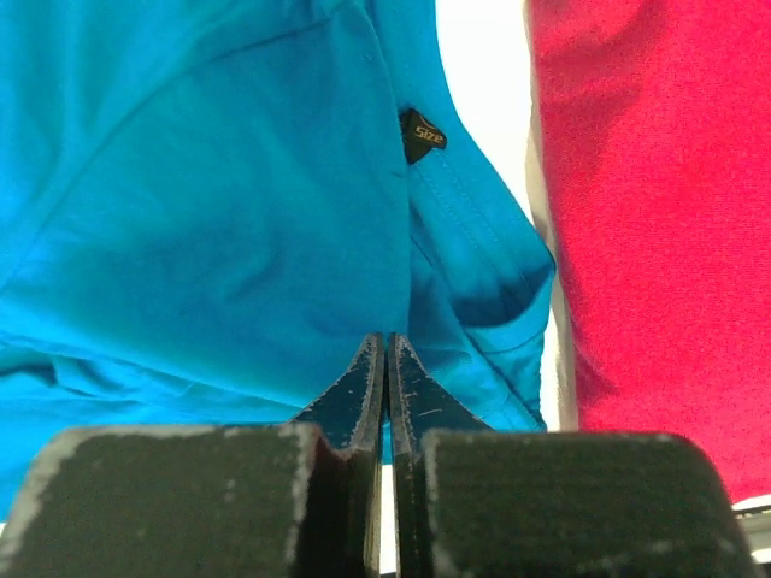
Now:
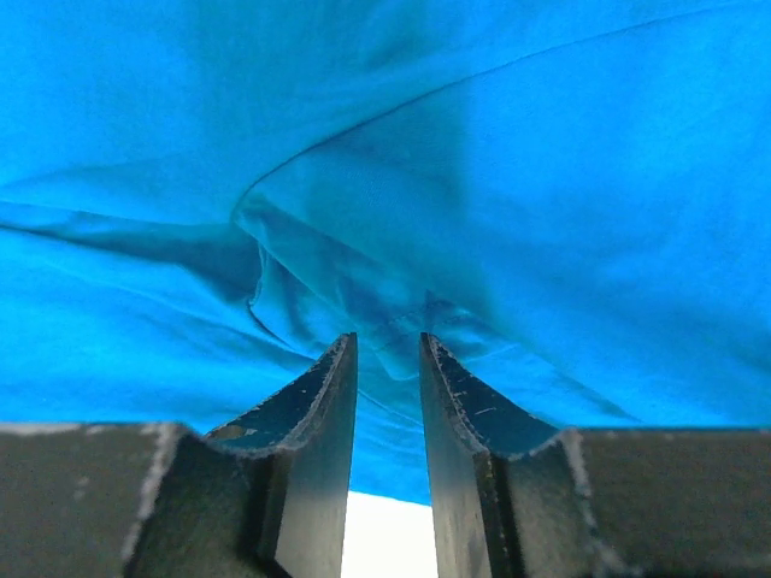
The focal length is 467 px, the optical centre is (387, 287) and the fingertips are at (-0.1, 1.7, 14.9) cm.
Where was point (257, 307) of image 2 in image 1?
[61, 381]
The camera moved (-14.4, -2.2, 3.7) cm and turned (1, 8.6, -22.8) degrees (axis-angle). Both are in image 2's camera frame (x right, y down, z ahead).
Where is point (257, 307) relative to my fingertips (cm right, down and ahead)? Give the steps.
In image 1: (61, 381)
Lens distortion: small
Without the rotation = (61, 381) rotated by (-1, -8.6, 22.8) degrees = (-71, 235)
Disparity in x = -71 - 257 = -328 px
Pixels from centre = -71 - 387 = -458 px
Depth = (focal length * move right - pixels from centre * move ahead) / disparity = (467 * (-14.4) - (-458) * 3.7) / (-328) = (-6724.8 - (-1694.6)) / (-328) = -5030.2 / (-328) = 15.3 cm
Right of the camera = (x - centre x) * depth / focal length = (257 - 387) * 15.3 / 467 = -4.3 cm
Down from the camera = (y - centre y) * depth / focal length = (307 - 287) * 15.3 / 467 = 0.7 cm
Offset = (right, down, depth) - fingertips = (-4.3, 0.7, 15.3) - (-0.1, 1.7, 14.9) = (-4.2, -1.0, 0.4) cm
Between the fingers? maybe
